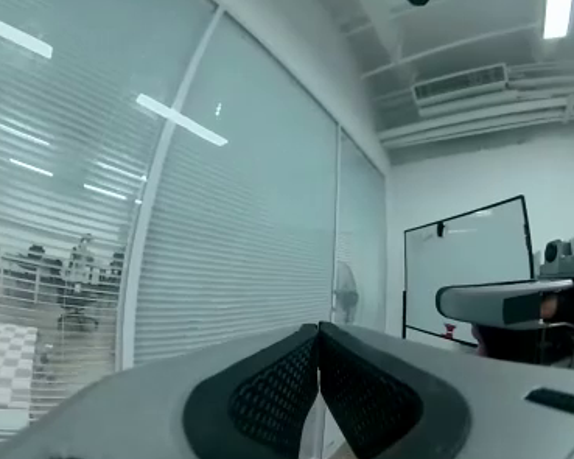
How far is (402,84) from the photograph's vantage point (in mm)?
2127

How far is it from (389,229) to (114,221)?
248.7cm

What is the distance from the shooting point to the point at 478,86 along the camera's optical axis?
1.458 meters

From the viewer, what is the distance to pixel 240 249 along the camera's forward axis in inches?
36.28

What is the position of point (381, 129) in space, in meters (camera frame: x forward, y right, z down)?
(2.402, 1.075, -1.135)

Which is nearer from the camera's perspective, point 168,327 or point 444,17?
point 168,327

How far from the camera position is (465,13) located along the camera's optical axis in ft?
3.867

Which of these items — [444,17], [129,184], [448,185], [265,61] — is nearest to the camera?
[129,184]

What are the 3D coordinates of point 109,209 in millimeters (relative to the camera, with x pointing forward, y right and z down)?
(569, -485, -47)

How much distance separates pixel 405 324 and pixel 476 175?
5.646 ft

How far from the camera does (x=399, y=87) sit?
2187mm

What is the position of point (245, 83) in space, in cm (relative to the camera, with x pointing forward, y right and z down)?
(94.0, -20.0, -65.2)

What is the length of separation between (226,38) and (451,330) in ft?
7.310

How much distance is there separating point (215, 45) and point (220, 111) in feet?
1.004

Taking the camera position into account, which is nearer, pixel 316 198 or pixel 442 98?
pixel 316 198

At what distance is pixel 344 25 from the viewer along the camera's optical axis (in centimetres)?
170.0

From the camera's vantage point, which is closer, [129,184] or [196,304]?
[129,184]

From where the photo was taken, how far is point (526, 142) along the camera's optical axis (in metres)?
1.666

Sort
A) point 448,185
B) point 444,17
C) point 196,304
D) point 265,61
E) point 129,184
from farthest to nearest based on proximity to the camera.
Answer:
1. point 448,185
2. point 444,17
3. point 265,61
4. point 196,304
5. point 129,184

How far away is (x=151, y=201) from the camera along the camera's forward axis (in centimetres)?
64.7

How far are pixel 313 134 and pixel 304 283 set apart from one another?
0.875 meters

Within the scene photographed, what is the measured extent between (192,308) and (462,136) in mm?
2728

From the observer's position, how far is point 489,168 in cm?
191.2
